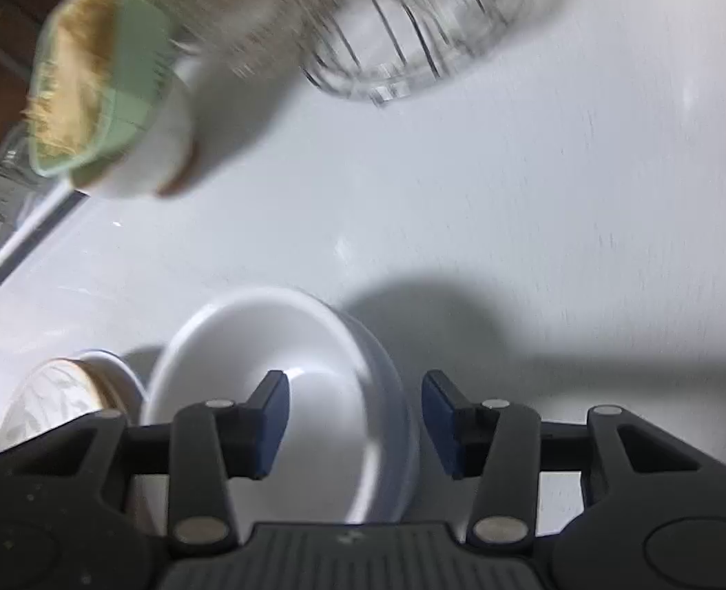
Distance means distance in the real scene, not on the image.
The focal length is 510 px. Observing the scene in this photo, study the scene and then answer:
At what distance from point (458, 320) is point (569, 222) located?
6.5 centimetres

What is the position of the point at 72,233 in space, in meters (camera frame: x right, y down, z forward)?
(-0.285, -0.057, 0.442)

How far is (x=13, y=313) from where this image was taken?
0.461 meters

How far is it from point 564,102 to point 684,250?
0.098 meters

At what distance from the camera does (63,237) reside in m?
0.454

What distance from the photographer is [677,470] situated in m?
0.070

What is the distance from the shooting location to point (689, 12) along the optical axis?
0.205m

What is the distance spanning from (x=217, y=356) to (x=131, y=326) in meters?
0.181

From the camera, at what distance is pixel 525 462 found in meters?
0.075

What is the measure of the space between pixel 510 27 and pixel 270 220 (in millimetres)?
186

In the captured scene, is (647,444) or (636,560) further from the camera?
(647,444)

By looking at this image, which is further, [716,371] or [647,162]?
[647,162]

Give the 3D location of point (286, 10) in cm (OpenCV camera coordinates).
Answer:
(-5.5, -20.8, 33.2)

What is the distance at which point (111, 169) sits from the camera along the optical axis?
0.298 meters

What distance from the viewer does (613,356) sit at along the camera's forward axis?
0.179 metres

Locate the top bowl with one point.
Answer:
(269, 359)

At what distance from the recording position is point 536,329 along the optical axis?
7.84 inches

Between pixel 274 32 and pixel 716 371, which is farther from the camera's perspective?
pixel 274 32
